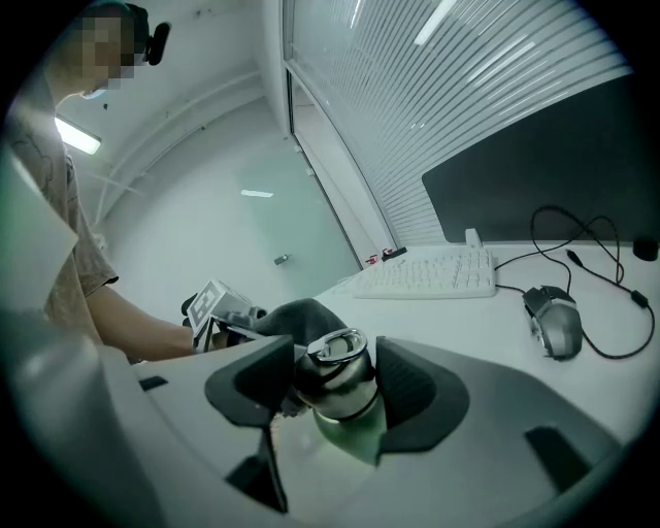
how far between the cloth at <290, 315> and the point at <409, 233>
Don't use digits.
Seven hundred two millimetres.
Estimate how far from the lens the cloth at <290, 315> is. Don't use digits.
One hundred forty-four millimetres.
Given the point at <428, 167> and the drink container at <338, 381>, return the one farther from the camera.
The point at <428, 167>.
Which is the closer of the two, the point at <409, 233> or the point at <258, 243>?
The point at <409, 233>.
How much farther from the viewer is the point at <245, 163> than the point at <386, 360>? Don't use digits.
One thousand four hundred eighty-nine millimetres.
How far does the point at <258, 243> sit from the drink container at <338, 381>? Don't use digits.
One thousand eight hundred seventy-two millimetres.
